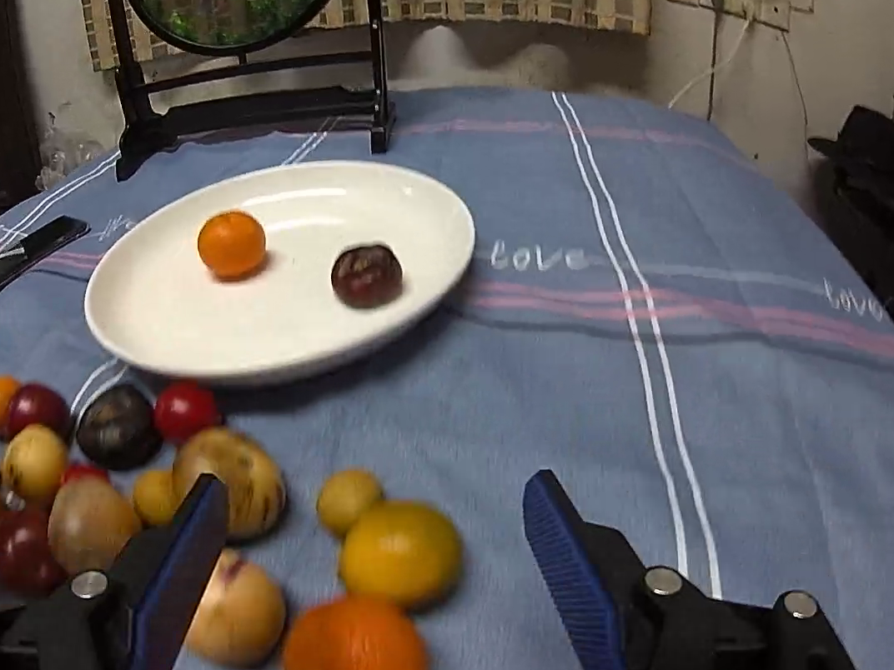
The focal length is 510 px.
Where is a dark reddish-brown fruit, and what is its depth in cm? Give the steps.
Location: (365, 276)
Edge pixels: (331, 281), (402, 271)
Span in pixels = sqrt((402 - 331)^2 + (281 - 271)^2) = 72 px
True span: about 4.1 cm
Depth = focal length * true span / span in pixels = 510 * 4.1 / 72 = 29.0 cm
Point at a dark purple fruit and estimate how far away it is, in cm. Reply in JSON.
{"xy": [115, 434], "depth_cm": 21.6}
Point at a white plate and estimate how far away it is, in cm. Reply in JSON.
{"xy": [157, 310], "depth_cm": 31.6}
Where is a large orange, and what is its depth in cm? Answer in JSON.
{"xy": [355, 659], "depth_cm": 12.1}
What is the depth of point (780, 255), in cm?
29.8
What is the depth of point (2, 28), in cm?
104.1
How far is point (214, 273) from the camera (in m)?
0.343
